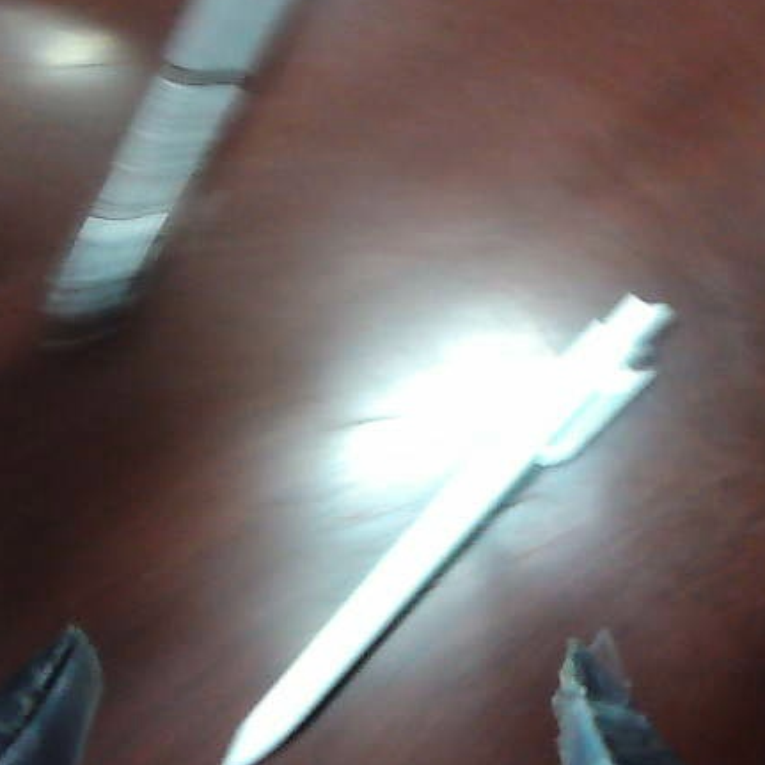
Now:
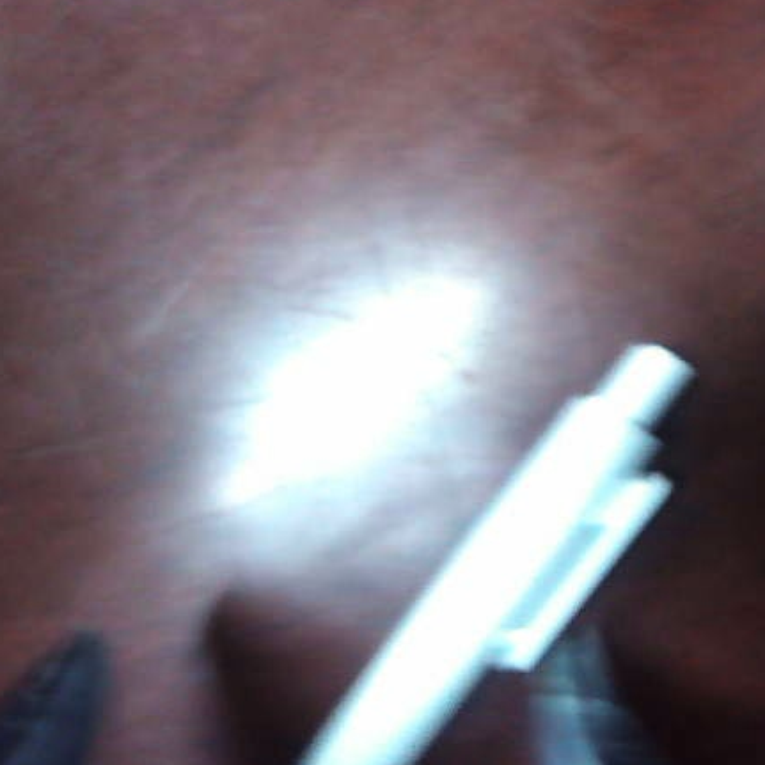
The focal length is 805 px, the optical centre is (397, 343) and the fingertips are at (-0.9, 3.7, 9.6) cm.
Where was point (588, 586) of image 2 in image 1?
[594, 427]
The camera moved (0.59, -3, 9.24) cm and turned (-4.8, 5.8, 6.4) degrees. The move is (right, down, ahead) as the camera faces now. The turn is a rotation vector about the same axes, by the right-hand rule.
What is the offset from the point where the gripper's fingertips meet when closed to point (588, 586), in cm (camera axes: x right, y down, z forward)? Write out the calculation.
Match in image 1: (594, 427)
Lens distortion: small
Corrected for the turn = (594, 427) rotated by (4.8, -5.8, -6.4) degrees = (513, 341)
Disparity in y = 341 − 586 = -245 px
Pixels from centre = 341 − 343 = -2 px
Depth = (focal length × move down − pixels from centre × move ahead) ÷ disparity = (805 × (-3) − (-2) × 9.24) ÷ (-245) = (-2415 − (-18.48)) ÷ (-245) = -2396.52 ÷ (-245) = 9.8 cm
Right of the camera = (x − centre x) × depth ÷ focal length = (588 − 397) × 9.8 ÷ 805 = 2.3 cm
Down from the camera = (y − centre y) × depth ÷ focal length = (586 − 343) × 9.8 ÷ 805 = 3.0 cm
Offset = (right, down, depth) − fingertips = (2.3, 3.0, 9.8) − (-0.9, 3.7, 9.6) = (3.2, -0.7, 0.2) cm
Would closing now pinch that exact spot? maybe
